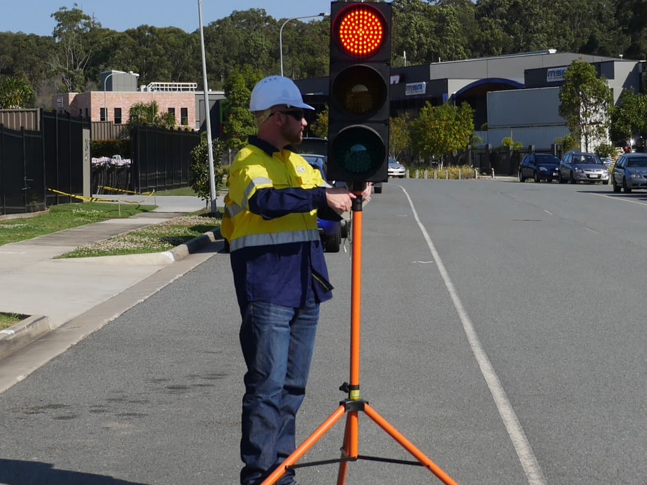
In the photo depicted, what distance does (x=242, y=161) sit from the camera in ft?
18.0

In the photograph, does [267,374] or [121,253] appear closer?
[267,374]

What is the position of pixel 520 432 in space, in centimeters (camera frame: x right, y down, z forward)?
(122, 118, 730)

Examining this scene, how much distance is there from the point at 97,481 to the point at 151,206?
2776 cm

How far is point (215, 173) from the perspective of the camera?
32.7 m

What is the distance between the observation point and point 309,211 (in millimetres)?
5352

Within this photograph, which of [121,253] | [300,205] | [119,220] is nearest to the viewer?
[300,205]

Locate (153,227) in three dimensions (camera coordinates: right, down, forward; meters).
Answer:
(-3.60, -0.32, 25.02)

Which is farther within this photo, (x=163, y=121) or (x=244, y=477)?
(x=163, y=121)

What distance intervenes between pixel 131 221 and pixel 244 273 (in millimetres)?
21860

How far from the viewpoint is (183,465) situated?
6.59m

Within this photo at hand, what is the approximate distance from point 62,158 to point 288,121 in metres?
29.5

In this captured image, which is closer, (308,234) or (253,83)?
(308,234)

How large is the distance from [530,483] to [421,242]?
16.3 metres

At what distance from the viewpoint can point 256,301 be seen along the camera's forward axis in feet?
18.0

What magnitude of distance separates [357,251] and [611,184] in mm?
51326

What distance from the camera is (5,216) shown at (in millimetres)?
27276

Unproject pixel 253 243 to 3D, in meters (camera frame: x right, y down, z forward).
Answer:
(-0.33, 0.00, 5.53)

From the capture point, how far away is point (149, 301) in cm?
1406

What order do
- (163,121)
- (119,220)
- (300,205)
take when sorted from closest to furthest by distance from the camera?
(300,205)
(119,220)
(163,121)

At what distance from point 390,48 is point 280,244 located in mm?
1207

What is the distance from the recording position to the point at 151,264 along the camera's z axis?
18512mm

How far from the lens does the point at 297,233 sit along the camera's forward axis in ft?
18.1
